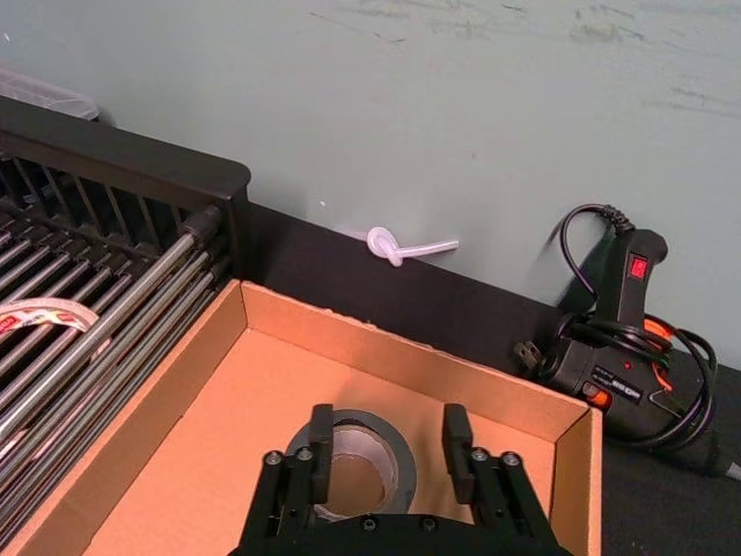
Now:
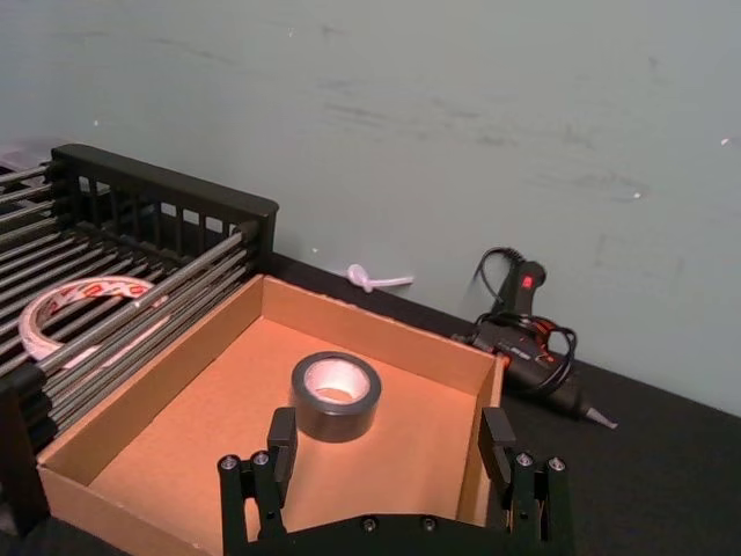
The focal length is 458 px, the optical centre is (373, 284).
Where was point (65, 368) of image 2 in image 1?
out of view
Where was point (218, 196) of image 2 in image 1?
[156, 165]
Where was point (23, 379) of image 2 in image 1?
out of view
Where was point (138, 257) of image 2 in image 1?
[78, 249]
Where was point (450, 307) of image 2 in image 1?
[511, 279]
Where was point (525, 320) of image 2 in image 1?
[633, 336]
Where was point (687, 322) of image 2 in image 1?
out of view
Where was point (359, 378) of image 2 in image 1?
[384, 452]
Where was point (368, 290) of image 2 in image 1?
[397, 262]
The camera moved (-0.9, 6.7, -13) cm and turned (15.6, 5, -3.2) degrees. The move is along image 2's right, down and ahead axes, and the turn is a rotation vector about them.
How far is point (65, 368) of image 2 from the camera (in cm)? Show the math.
Same point in image 1: out of view, so can't triangulate
Depth by eye ≈ 21.5 cm
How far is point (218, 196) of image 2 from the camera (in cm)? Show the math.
Same point in image 1: (156, 165)
Lens distortion: small
With the camera's turn undone = (156, 165) rotated by (-15.6, -5, 3.2) degrees = (118, 277)
Parallax in x = 118 − 218 = -100 px
Pixels from centre = 118 − 373 = -255 px
Depth = (focal length × move right − pixels from centre × move ahead) ÷ parallax = (458 × (-0.9) − (-255) × (-13)) ÷ (-100) = (-412.2 − 3315) ÷ (-100) = -3727.2 ÷ (-100) = 37.3 cm
